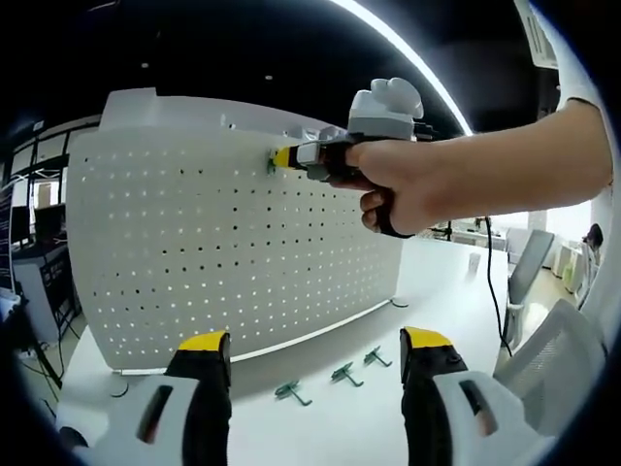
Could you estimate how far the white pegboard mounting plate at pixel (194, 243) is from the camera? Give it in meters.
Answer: 0.24 meters
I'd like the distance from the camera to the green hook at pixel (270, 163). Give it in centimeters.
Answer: 29 centimeters
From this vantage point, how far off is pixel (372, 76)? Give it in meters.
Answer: 2.06 meters
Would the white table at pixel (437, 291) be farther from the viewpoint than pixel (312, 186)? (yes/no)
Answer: yes
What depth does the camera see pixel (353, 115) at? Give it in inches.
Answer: 7 inches
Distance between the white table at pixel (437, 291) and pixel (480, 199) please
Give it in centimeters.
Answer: 63 centimeters
